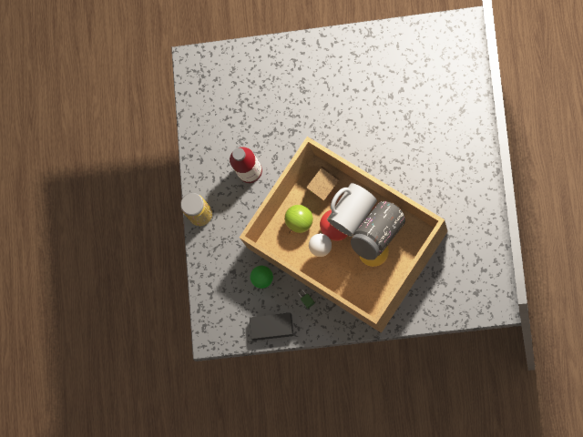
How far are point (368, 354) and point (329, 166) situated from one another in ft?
2.479

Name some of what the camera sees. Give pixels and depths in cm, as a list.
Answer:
- ball (320, 245): 432.9 cm

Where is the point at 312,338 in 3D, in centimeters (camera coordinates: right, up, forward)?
(5.2, -29.3, 437.1)

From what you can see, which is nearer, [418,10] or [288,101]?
[288,101]

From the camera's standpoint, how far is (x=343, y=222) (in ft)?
14.015

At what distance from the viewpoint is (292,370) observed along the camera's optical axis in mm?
5030

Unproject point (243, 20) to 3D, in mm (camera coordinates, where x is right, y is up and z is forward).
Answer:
(-142, 589, 5306)

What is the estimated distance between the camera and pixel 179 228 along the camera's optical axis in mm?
5180

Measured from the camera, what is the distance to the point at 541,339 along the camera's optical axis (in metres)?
4.945

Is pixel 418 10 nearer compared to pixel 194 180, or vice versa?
pixel 194 180

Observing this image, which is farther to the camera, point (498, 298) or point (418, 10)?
point (418, 10)

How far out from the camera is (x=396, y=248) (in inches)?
172.82

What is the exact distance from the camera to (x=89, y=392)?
16.743ft

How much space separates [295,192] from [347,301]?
1.172 ft

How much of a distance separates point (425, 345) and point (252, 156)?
0.922m

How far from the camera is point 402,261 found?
4380 mm

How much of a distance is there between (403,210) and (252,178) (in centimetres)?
38.4

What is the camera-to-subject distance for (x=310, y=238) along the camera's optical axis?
442.9 centimetres
